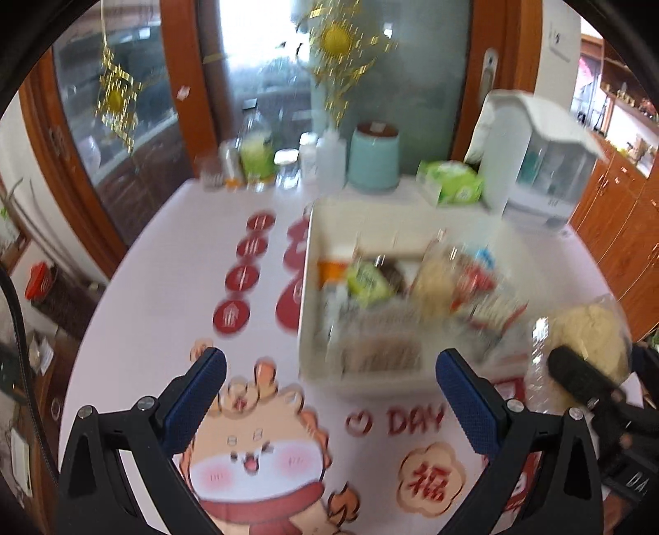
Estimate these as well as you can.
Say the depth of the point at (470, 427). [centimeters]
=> 7.3 cm
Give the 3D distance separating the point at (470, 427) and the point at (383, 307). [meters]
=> 0.211 m
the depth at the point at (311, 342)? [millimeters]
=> 256 mm
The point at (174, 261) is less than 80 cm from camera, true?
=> Yes
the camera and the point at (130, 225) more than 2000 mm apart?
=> No
